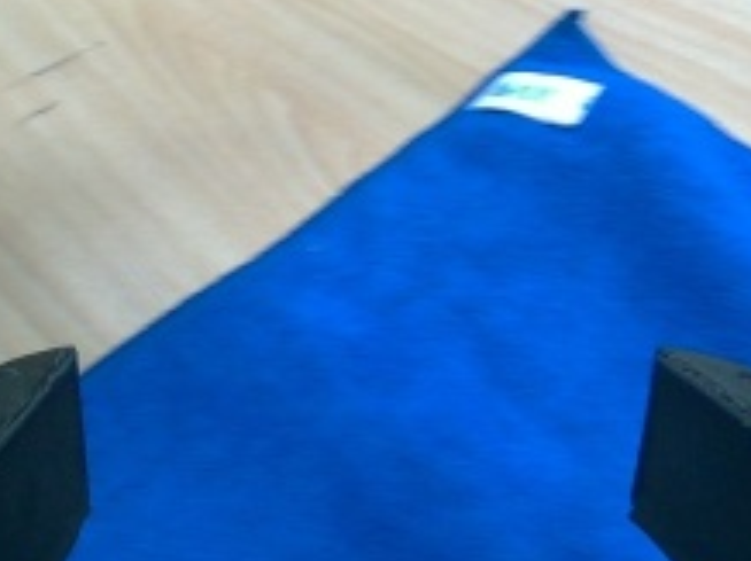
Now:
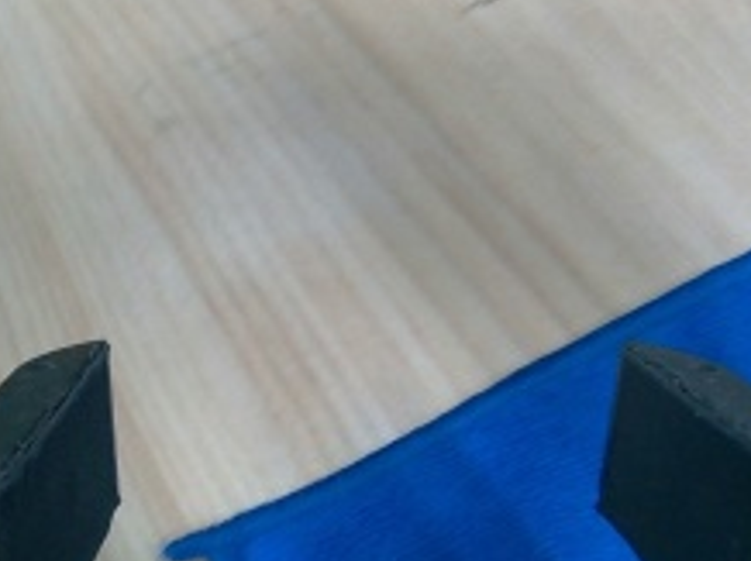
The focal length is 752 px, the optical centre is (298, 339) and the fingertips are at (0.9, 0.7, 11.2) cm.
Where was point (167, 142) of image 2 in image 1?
out of view
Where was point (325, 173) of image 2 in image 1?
out of view
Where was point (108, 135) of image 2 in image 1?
out of view
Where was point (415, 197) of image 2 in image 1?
out of view
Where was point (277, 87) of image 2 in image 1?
out of view
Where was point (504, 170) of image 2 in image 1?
[39, 249]
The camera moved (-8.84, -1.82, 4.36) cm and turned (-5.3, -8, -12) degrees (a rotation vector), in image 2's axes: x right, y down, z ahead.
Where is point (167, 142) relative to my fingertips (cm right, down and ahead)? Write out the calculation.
Match in image 1: out of view, so can't triangulate
Estimated depth ≈ 20.0 cm
Right of the camera = (x - centre x) · depth / focal length = (167 - 298) · 20.0 / 752 = -3.5 cm
Down from the camera = (y - centre y) · depth / focal length = (142 - 339) · 20.0 / 752 = -5.2 cm
Offset = (right, down, depth) - fingertips = (-3.5, -5.2, 20.0) - (0.9, 0.7, 11.2) = (-4.4, -5.9, 8.8) cm
Would the fingertips close on that exact spot? no
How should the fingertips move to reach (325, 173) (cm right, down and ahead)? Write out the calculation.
Match in image 1: out of view, so can't triangulate
Estimated depth ≈ 19.1 cm
Right of the camera = (x - centre x) · depth / focal length = (325 - 298) · 19.1 / 752 = 0.7 cm
Down from the camera = (y - centre y) · depth / focal length = (173 - 339) · 19.1 / 752 = -4.2 cm
Offset = (right, down, depth) - fingertips = (0.7, -4.2, 19.1) - (0.9, 0.7, 11.2) = (-0.2, -4.9, 7.9) cm
Would the fingertips close on that exact spot? no
